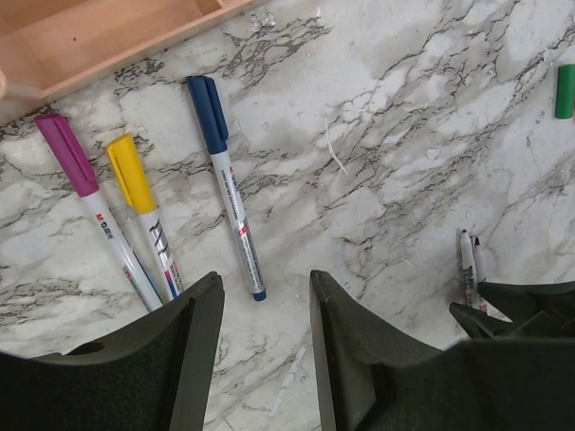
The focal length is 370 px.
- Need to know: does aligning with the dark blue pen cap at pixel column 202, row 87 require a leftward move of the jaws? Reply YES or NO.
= YES
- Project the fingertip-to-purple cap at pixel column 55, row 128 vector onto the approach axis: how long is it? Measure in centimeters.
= 6.8
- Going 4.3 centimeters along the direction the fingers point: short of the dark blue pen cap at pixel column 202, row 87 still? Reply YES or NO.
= YES
